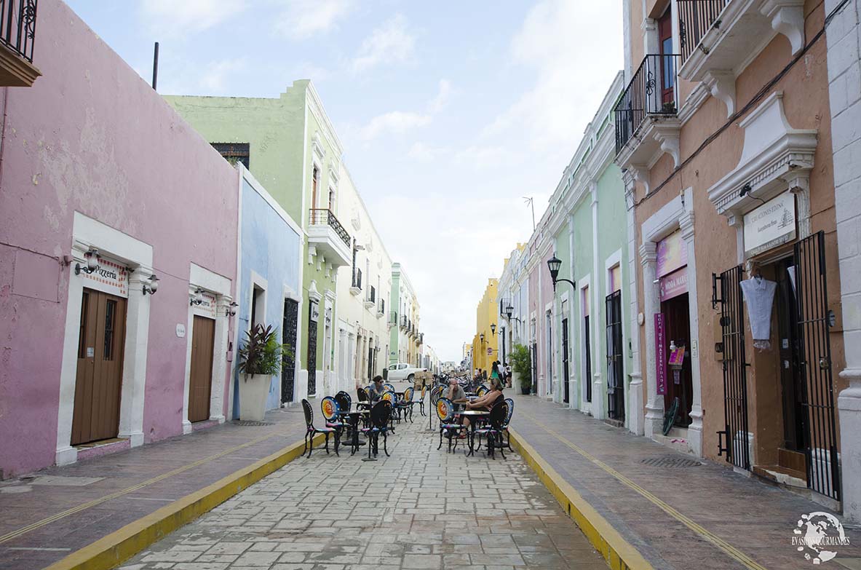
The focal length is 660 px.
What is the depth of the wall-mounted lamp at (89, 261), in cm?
799.2
